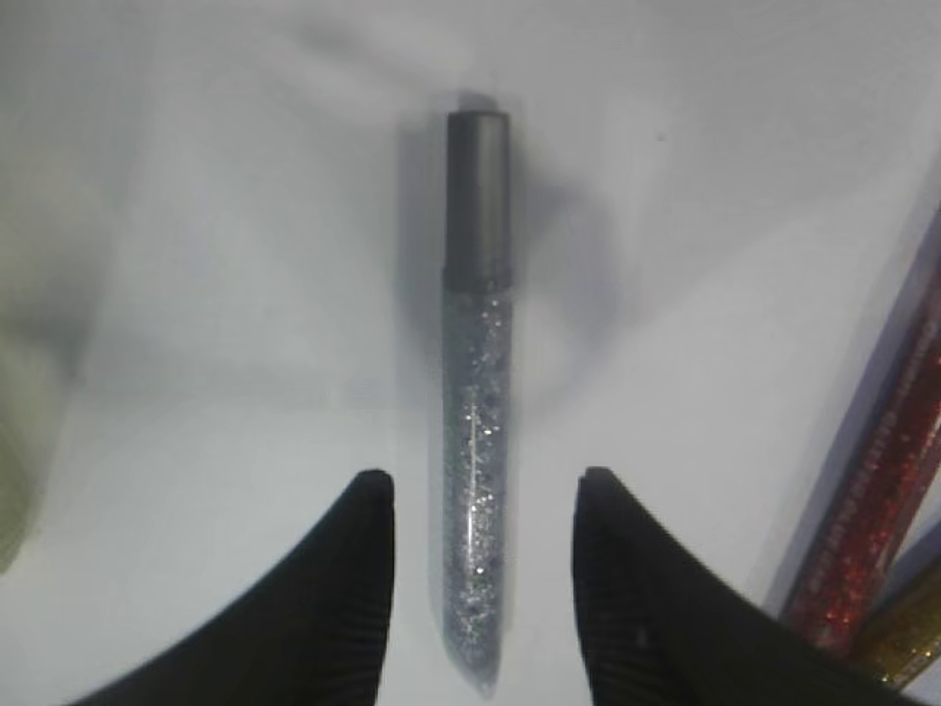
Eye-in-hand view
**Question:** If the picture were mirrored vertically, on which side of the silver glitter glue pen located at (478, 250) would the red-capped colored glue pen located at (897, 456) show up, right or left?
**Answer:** Right

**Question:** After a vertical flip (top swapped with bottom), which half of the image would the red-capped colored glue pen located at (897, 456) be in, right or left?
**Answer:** Right

